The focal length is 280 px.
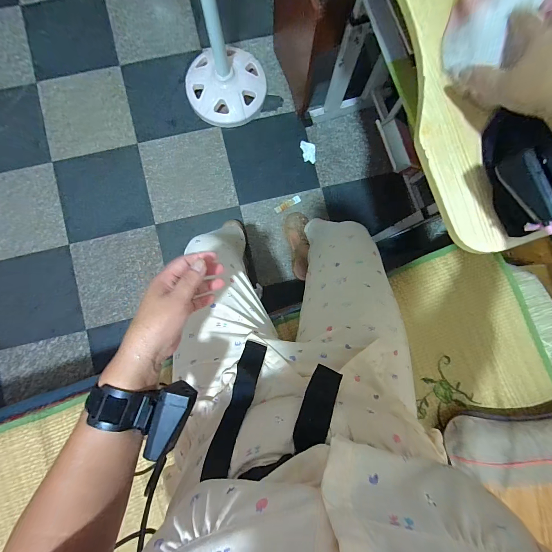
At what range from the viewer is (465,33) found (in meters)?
0.336

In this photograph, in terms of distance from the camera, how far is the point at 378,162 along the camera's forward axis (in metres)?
1.009

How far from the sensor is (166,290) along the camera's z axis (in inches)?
11.72

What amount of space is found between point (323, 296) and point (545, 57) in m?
0.361

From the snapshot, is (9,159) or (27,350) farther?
(9,159)

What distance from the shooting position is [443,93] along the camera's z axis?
0.359 metres

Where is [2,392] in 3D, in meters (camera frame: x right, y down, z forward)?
(-0.909, 0.387, 0.948)

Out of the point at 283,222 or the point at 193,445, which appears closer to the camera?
the point at 193,445

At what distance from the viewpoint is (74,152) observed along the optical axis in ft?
3.362

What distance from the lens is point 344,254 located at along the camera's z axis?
0.483 m

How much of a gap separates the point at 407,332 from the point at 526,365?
0.728 feet

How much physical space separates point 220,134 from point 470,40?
0.845 meters

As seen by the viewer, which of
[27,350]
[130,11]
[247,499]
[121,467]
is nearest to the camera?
[247,499]

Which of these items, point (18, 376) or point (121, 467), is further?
point (18, 376)

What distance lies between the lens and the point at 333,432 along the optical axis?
0.278 m

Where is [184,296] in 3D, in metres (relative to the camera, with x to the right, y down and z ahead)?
(-0.094, 0.021, 0.292)

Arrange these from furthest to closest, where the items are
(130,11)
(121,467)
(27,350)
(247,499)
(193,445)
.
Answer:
(130,11) > (27,350) > (193,445) > (121,467) > (247,499)

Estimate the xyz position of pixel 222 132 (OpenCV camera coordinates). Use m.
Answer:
(-0.194, -0.525, 1.019)

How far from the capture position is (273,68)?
1030mm

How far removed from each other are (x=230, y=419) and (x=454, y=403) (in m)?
0.431

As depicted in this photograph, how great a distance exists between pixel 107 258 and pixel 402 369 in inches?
39.11

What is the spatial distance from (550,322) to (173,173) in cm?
111.3
